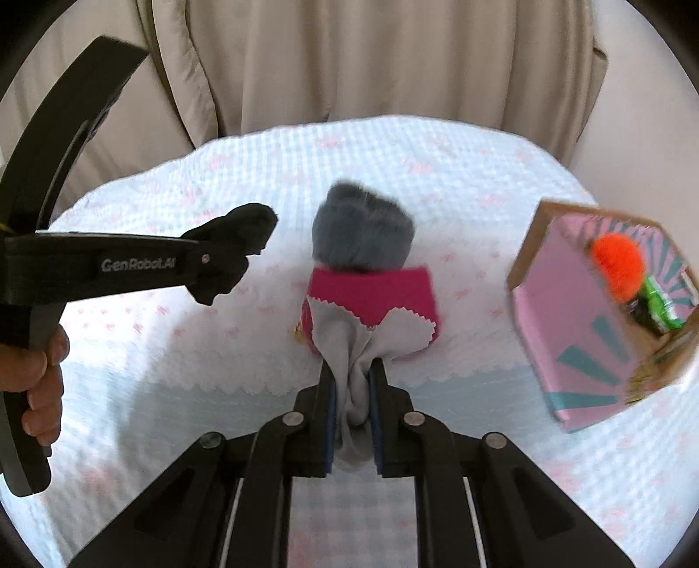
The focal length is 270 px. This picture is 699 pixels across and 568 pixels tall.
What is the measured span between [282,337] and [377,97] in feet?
2.112

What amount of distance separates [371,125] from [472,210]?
27.4cm

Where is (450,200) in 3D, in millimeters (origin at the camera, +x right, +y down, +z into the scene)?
(137, -130, 336)

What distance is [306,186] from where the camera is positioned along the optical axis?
0.358m

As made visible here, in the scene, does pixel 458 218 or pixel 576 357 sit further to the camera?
pixel 458 218

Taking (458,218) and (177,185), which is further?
(177,185)

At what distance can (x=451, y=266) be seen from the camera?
0.881 feet

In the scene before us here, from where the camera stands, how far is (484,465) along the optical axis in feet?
0.184

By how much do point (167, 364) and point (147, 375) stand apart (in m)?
0.026

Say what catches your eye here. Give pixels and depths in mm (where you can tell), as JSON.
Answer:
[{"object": "orange pompom", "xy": [618, 267]}, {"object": "black cloth", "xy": [245, 227], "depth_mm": 155}, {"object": "magenta cloth", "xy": [376, 293], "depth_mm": 192}]

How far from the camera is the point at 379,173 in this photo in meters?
0.371

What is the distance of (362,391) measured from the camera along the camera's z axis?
0.098 m

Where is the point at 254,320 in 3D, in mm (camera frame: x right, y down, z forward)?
(-86, 22, 227)

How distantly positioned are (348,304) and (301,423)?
0.389ft

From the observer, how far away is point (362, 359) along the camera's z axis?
0.346ft

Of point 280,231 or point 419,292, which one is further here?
point 280,231

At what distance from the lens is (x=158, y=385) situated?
7.04 inches

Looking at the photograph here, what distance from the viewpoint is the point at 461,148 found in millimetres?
421
